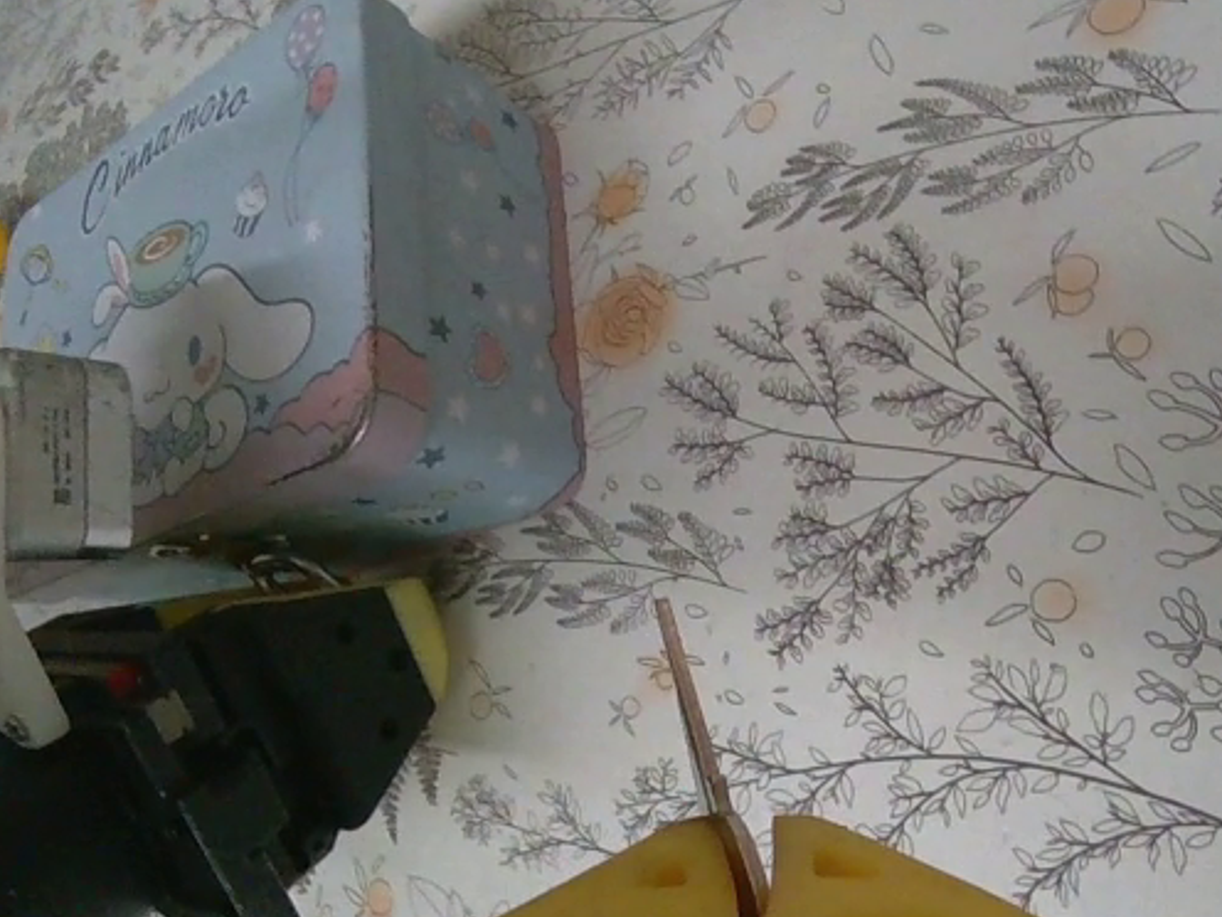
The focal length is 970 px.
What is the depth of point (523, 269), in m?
0.26
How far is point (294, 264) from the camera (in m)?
0.22
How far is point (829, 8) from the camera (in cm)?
24.9
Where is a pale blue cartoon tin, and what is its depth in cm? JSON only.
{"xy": [319, 257], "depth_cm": 21.6}
